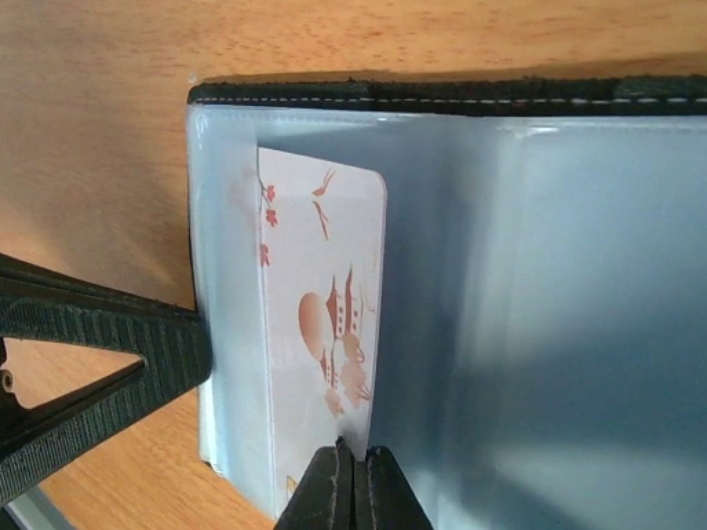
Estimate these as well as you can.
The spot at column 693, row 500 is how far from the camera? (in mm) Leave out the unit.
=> 72
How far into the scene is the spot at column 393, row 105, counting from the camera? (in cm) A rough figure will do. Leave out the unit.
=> 9
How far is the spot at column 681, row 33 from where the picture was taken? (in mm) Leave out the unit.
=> 70
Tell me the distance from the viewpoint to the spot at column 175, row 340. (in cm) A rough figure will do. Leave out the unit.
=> 13
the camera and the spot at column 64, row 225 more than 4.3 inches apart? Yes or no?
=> Yes.
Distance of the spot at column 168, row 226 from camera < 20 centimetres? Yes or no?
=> Yes.
